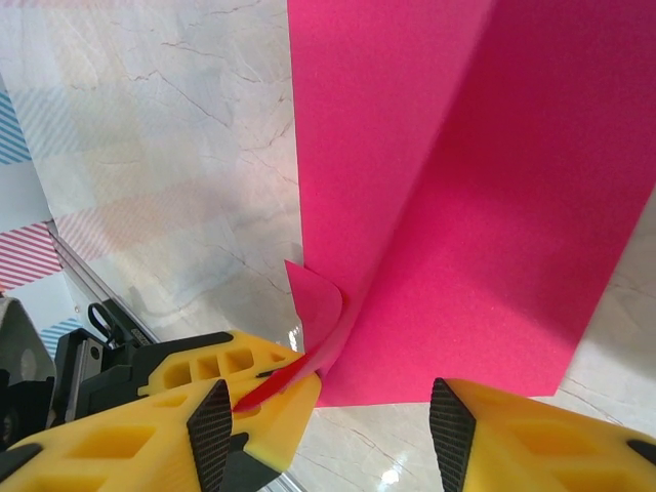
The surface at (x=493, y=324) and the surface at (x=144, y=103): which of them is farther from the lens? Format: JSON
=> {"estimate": "surface at (x=144, y=103)"}
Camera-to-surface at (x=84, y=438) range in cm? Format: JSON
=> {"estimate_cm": 6.5}
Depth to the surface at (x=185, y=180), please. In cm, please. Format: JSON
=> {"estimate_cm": 21.6}
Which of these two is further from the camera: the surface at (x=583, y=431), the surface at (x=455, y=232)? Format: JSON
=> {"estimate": "surface at (x=455, y=232)"}
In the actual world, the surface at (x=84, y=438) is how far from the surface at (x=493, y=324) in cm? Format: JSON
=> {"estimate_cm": 9.9}
